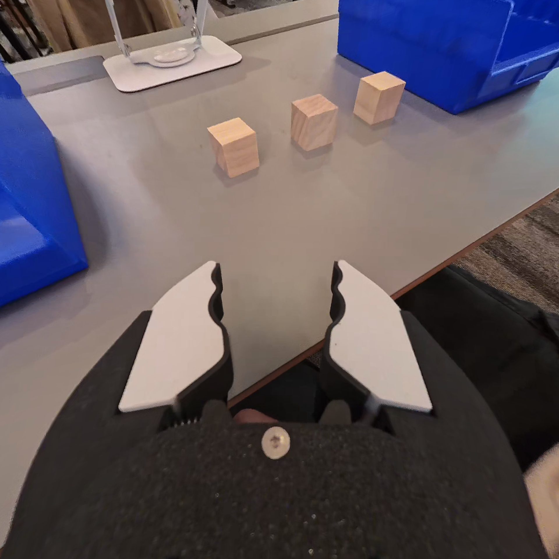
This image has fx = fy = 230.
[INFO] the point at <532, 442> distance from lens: 247 millimetres.
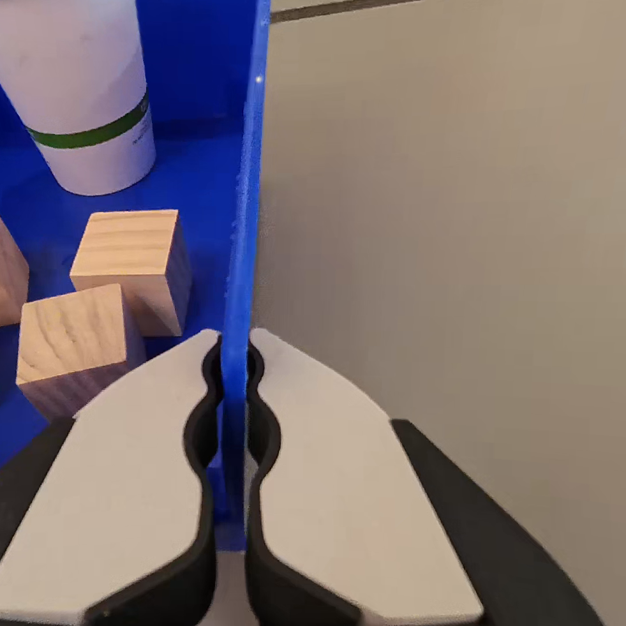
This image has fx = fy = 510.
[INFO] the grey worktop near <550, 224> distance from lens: 306 millimetres.
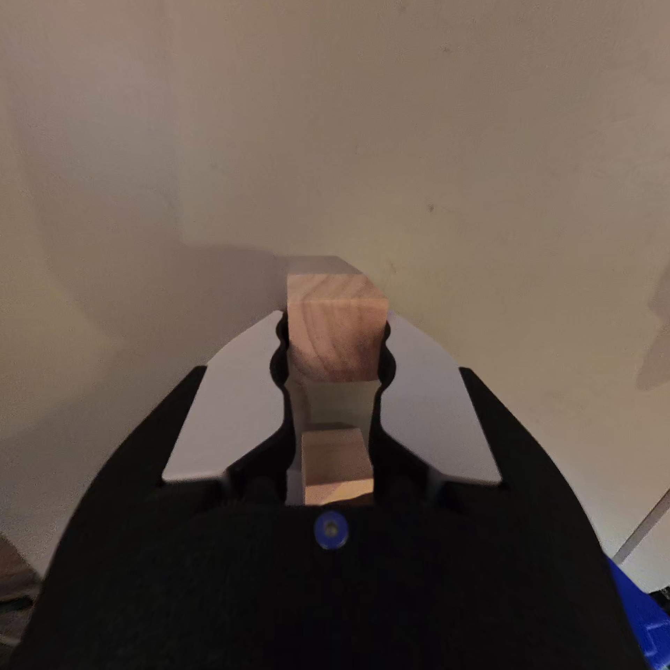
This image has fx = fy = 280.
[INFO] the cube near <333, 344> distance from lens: 114 millimetres.
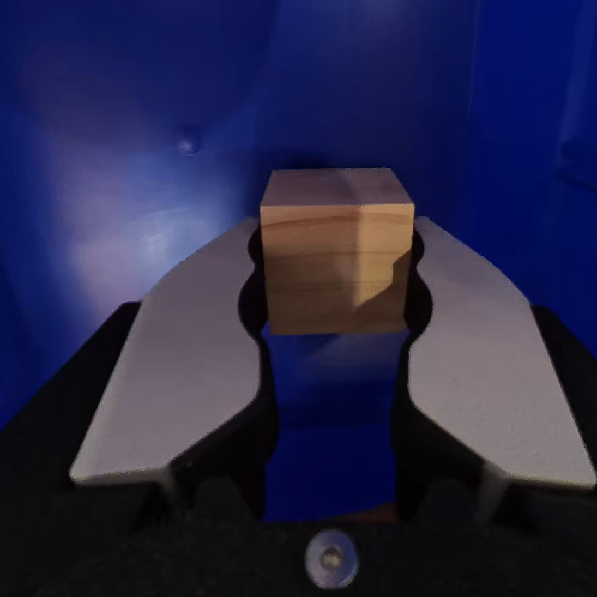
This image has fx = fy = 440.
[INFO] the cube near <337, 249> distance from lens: 113 millimetres.
